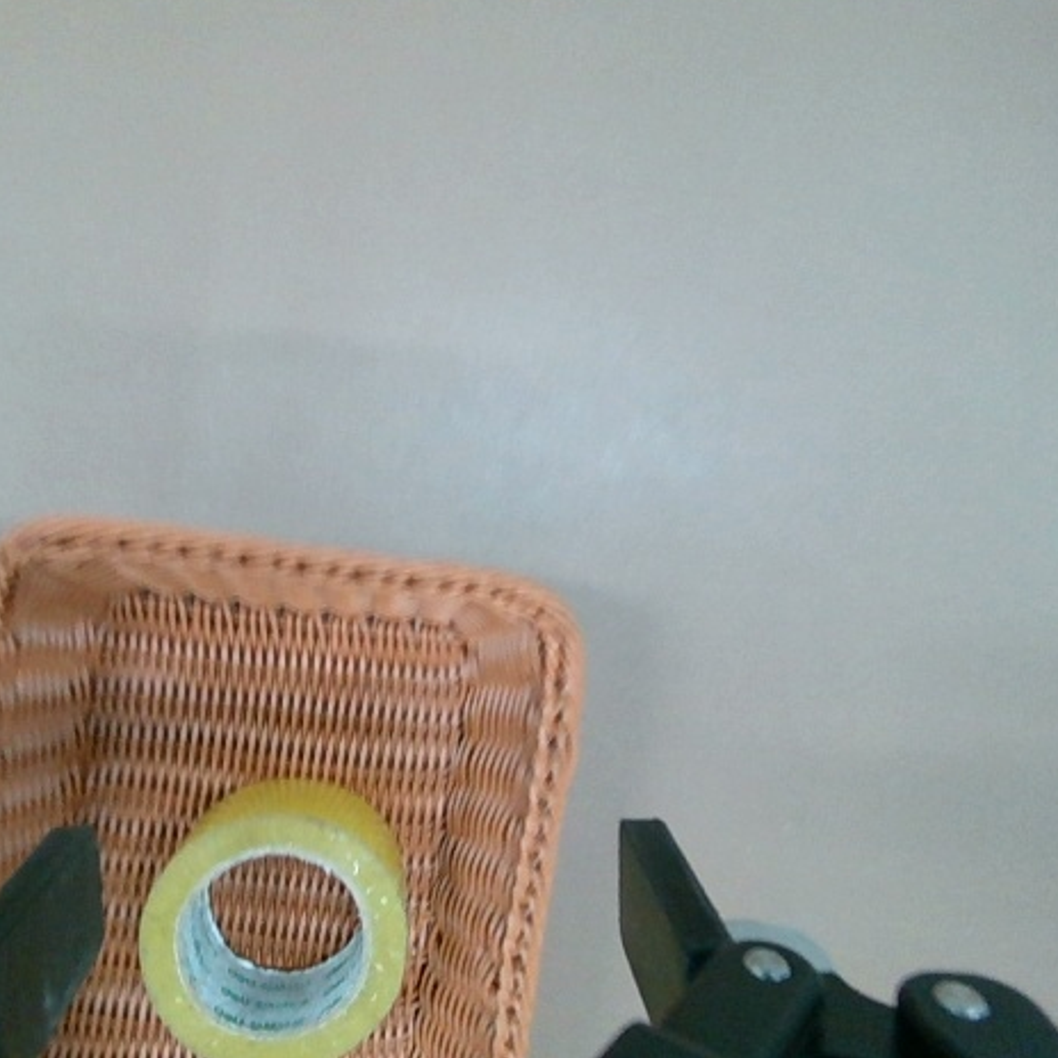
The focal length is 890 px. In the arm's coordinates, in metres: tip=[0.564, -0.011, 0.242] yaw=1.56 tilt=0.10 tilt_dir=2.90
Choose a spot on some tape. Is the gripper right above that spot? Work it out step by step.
Tape: pixel (233, 1008)
Where the gripper would land: (378, 637)
Gap right in the image ≈ -0.065 m
Gap up in the image ≈ -0.157 m
Image right, in the arm's axes = (cos(yaw), sin(yaw)) = (cos(1.56), sin(1.56)) = (0.011, 1.000)
Image up, in the arm's axes = (-sin(yaw), cos(yaw)) = (-1.000, 0.011)
Move = gap right × image right + gap up × image up = -0.065 × (0.011, 1.000) + (-0.157) × (-1.000, 0.011) = (0.156, -0.067) m
New position = tip + move = (0.564, -0.011) + (0.156, -0.067) = (0.720, -0.078) m
Length of the move = √(0.156² + (-0.067)²) = 0.170 m
Lined up (within 0.02 m)? 0.170 ≥ 0.02, so no
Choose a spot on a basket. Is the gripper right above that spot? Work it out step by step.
Basket: pixel (151, 671)
Where the gripper would land: (378, 637)
Gap right in the image ≈ -0.103 m
Gap up in the image ≈ -0.013 m
Image right, in the arm's axes = (cos(yaw), sin(yaw)) = (cos(1.56), sin(1.56)) = (0.011, 1.000)
Image up, in the arm's axes = (-sin(yaw), cos(yaw)) = (-1.000, 0.011)
Move = gap right × image right + gap up × image up = -0.103 × (0.011, 1.000) + (-0.013) × (-1.000, 0.011) = (0.012, -0.103) m
New position = tip + move = (0.564, -0.011) + (0.012, -0.103) = (0.576, -0.114) m
Length of the move = √(0.012² + (-0.103)²) = 0.104 m
Lined up (within 0.02 m)? 0.104 ≥ 0.02, so no
